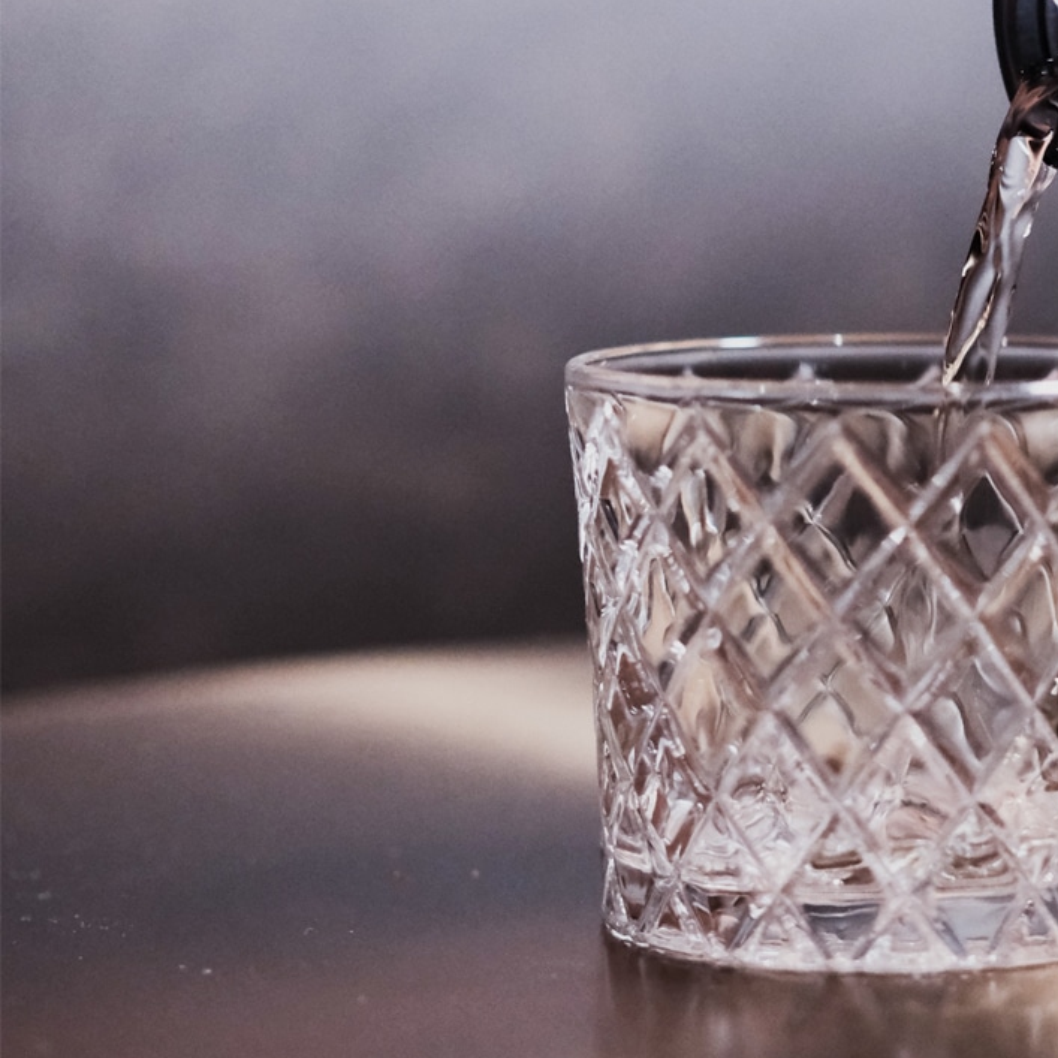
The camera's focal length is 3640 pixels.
Let me know whether the crystal glass at column 886, row 645 is farther from the camera than 700 mm. -> No
Distance of the spot at pixel column 663, row 488 from the lens? Report lengths in millimeters. Roughly is fine. -> Around 470 mm.
Let me know whether the glass base at column 891, row 927 is farther from the camera than 300 mm. -> Yes
distance from the glass base at column 891, row 927 to the spot at pixel column 663, row 488? Report lengths in millimeters. Roughly is fine. -> ~63 mm
The glass rim at column 883, row 392 is how far from the camera? Report lengths in millimeters. Roughly is fine. -> Maybe 456 mm.
What's the range from the camera to the spot at pixel column 953, row 517? Report lengths in millimeters. Roughly is fine. -> I'd estimate 460 mm.
What's the camera depth reading for the spot at pixel column 861, row 719? Report lengths in millimeters. Roughly is fine. -> Roughly 460 mm from the viewpoint.
